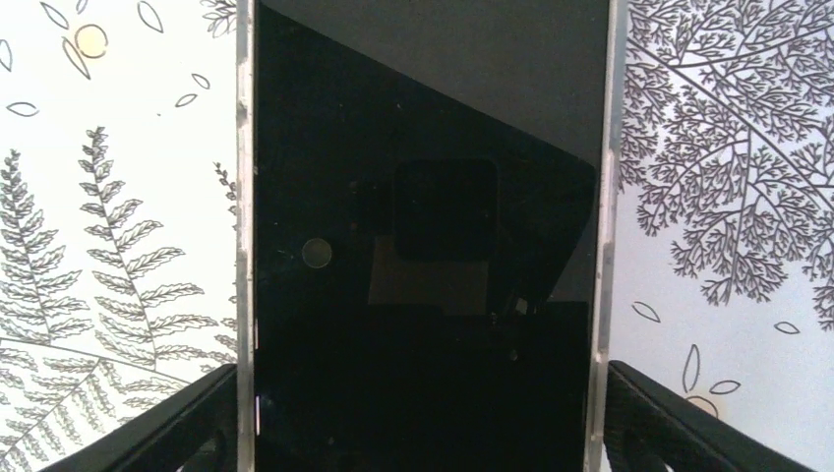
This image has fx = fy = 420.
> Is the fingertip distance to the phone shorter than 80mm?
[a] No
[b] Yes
[b] Yes
